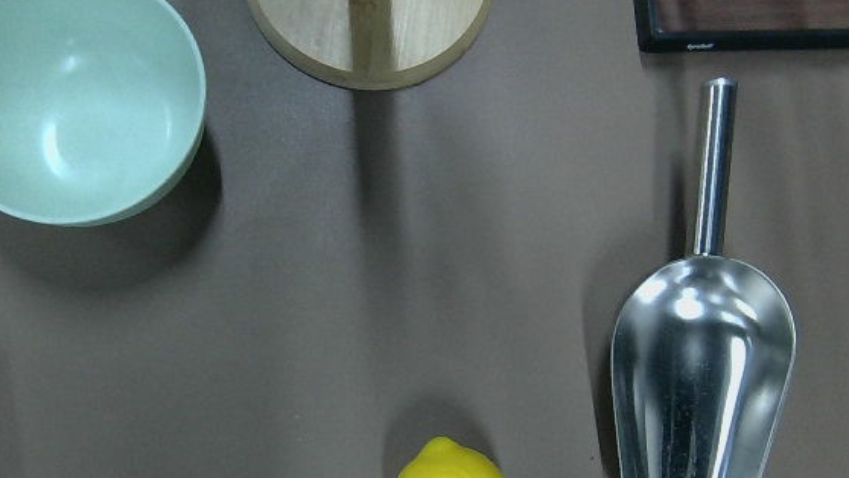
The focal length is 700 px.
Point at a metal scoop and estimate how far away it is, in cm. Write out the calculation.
Location: (703, 349)
Edge pixels: (637, 289), (794, 328)
Span in the image = √((794 − 637)² + (328 − 289)²) = 162 px
Physical span ≈ 8.5 cm
Depth = focal length × physical span ÷ span in the image = 700 × 8.5 ÷ 162 = 36.7 cm
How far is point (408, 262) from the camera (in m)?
0.402
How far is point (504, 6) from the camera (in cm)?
42.7
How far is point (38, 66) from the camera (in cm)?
38.2
